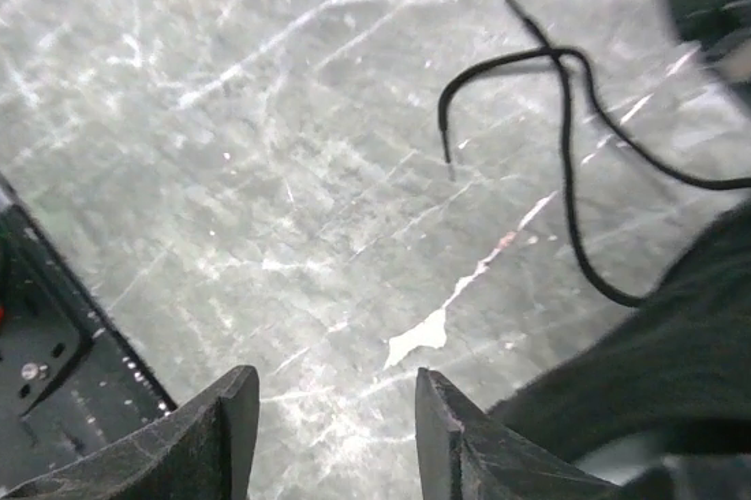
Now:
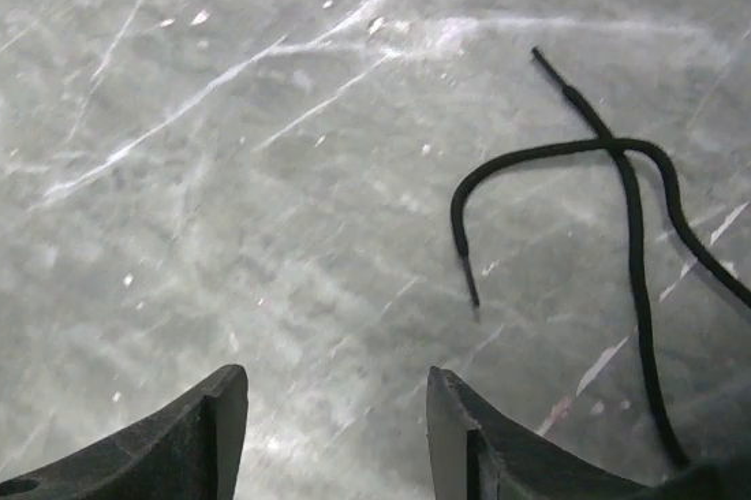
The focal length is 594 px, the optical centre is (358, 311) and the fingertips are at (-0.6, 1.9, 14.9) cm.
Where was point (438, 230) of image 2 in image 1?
[431, 118]
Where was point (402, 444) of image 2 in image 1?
[396, 264]
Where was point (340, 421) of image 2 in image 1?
[355, 248]
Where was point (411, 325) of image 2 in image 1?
[408, 183]
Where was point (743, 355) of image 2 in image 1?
[640, 203]
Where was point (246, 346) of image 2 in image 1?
[298, 198]
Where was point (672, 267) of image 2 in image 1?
[593, 140]
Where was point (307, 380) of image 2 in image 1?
[336, 221]
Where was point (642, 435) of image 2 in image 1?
[563, 259]
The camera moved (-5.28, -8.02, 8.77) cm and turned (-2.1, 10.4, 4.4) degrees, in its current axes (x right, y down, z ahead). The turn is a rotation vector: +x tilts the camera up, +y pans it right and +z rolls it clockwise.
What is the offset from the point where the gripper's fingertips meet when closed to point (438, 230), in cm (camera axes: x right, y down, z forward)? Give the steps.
Match in image 1: (431, 118)
Lens distortion: small
Corrected for the turn = (431, 118) rotated by (2.1, -10.4, -4.4) degrees = (307, 93)
Shift in y = 93 − 230 = -137 px
Pixels from centre = 93 − 311 = -218 px
Depth = (focal length × move down − pixels from centre × move ahead) ÷ shift = (594 × (-8.02) − (-218) × 8.77) ÷ (-137) = (-4763.88 − (-1911.86)) ÷ (-137) = -2852.02 ÷ (-137) = 20.8 cm
Right of the camera = (x − centre x) × depth ÷ focal length = (438 − 358) × 20.8 ÷ 594 = 2.8 cm
Down from the camera = (y − centre y) × depth ÷ focal length = (230 − 311) × 20.8 ÷ 594 = -2.8 cm
From the fingertips = (right, down, depth) − fingertips = (2.8, -2.8, 20.8) − (-0.6, 1.9, 14.9) = (3.4, -4.7, 5.9) cm
Between the fingers? no
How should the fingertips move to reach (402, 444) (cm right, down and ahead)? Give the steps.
Match in image 1: (396, 264)
Lens distortion: small
Corrected for the turn = (396, 264) rotated by (2.1, -10.4, -4.4) degrees = (283, 243)
Shift in y = 243 − 444 = -201 px
Pixels from centre = 243 − 311 = -68 px
Depth = (focal length × move down − pixels from centre × move ahead) ÷ shift = (594 × (-8.02) − (-68) × 8.77) ÷ (-201) = (-4763.88 − (-596.36)) ÷ (-201) = -4167.52 ÷ (-201) = 20.7 cm
Right of the camera = (x − centre x) × depth ÷ focal length = (402 − 358) × 20.7 ÷ 594 = 1.5 cm
Down from the camera = (y − centre y) × depth ÷ focal length = (444 − 311) × 20.7 ÷ 594 = 4.6 cm
From the fingertips = (right, down, depth) − fingertips = (1.5, 4.6, 20.7) − (-0.6, 1.9, 14.9) = (2.1, 2.7, 5.8) cm
Between the fingers? no
